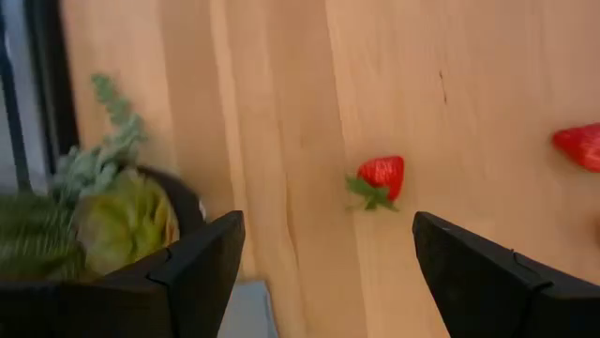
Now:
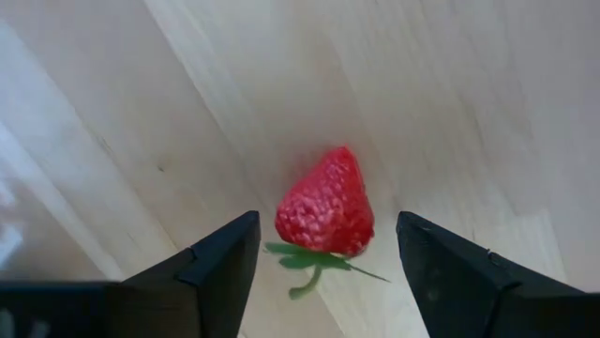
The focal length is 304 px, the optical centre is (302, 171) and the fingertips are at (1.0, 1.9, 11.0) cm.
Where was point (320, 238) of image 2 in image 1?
[382, 180]
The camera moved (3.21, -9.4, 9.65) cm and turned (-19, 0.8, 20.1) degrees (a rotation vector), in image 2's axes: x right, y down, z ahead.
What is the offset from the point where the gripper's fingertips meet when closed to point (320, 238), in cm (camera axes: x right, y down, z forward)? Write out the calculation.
In image 1: (382, 180)
Lens distortion: small
Without the rotation = (382, 180) rotated by (19, -0.8, -20.1) degrees = (362, 49)
Parallax in y = 49 - 238 = -189 px
Pixels from centre = 49 - 171 = -122 px
Depth = (focal length × move down - pixels from centre × move ahead) / parallax = (304 × (-9.4) - (-122) × 9.65) / (-189) = (-2857.6 - (-1177.3)) / (-189) = -1680.3 / (-189) = 8.9 cm
Right of the camera = (x - centre x) × depth / focal length = (320 - 302) × 8.9 / 304 = 0.5 cm
Down from the camera = (y - centre y) × depth / focal length = (238 - 171) × 8.9 / 304 = 2.0 cm
Offset = (right, down, depth) - fingertips = (0.5, 2.0, 8.9) - (1.0, 1.9, 11.0) = (-0.5, 0.1, -2.1) cm
Between the fingers? yes
